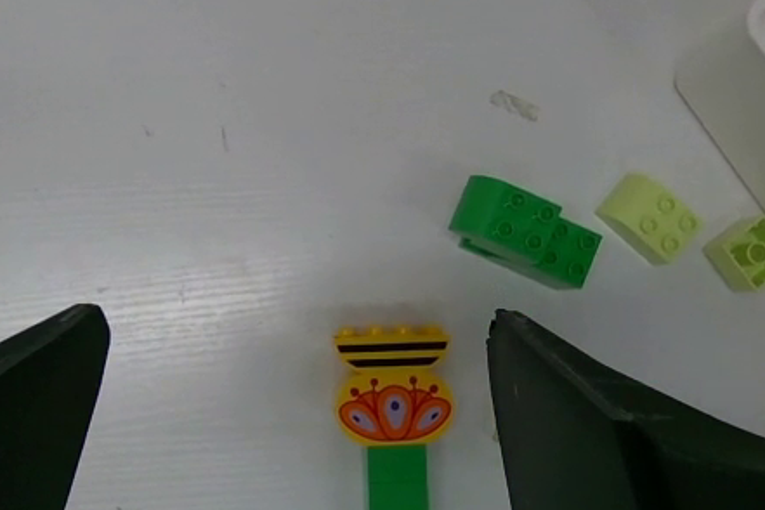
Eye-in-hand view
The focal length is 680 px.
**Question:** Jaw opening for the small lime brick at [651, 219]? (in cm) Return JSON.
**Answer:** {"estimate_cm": 5.1}

